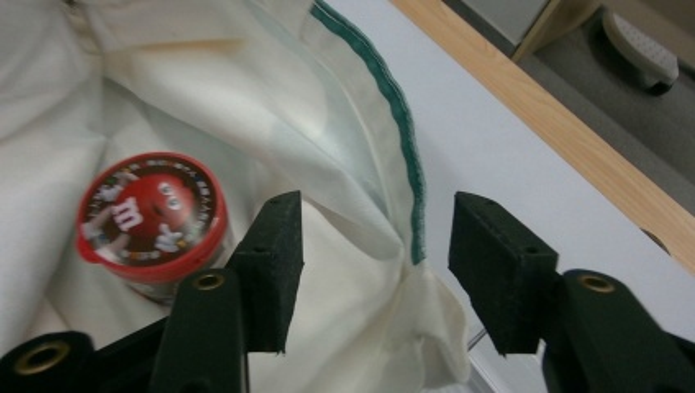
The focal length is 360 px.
1. Is the spot at (22, 251) further back in the scene than the spot at (653, 81)?
(A) Yes
(B) No
B
2. The spot at (422, 149) and the spot at (240, 216): which is further from the camera?
(A) the spot at (240, 216)
(B) the spot at (422, 149)
B
3. Between the spot at (123, 125) and the spot at (240, 216), how far is it?
(A) 9.6 in
(B) 43.9 in
(C) 20.6 in
(D) 4.5 in
D
4. What's the depth to the spot at (123, 125)?
(A) 17.2 in
(B) 10.3 in
(C) 6.2 in
B
5. What distance separates the spot at (22, 251) from the spot at (653, 81)?
(A) 46.2 in
(B) 78.5 in
B
6. Now find how far the spot at (248, 249) is from the spot at (422, 149).
(A) 10.1 in
(B) 21.8 in
(C) 46.9 in
(D) 4.7 in
A
